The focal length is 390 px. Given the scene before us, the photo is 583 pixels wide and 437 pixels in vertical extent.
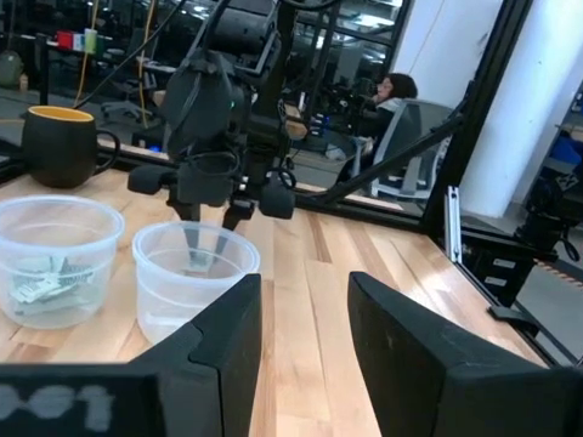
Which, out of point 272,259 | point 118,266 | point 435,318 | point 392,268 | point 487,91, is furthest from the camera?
point 487,91

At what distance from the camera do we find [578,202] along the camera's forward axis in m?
0.713

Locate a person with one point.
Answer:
(398, 95)

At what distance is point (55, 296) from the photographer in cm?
29.3

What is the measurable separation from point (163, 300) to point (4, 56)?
489.1 cm

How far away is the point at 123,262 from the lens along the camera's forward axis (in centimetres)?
42.6

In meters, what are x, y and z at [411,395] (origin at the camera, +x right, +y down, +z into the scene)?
(0.021, 0.032, 0.071)

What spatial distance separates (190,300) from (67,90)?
4.030m

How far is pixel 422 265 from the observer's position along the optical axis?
636 mm

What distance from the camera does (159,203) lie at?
609 mm

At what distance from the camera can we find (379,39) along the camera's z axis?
3.287 m

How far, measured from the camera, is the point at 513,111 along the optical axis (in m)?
3.062

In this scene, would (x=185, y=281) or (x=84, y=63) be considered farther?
(x=84, y=63)

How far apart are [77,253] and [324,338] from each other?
9.40 inches

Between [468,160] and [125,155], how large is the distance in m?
0.640

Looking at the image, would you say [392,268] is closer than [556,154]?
Yes

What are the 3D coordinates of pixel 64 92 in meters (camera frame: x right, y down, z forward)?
(-2.117, -1.174, 3.560)

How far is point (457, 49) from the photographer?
2.980 metres
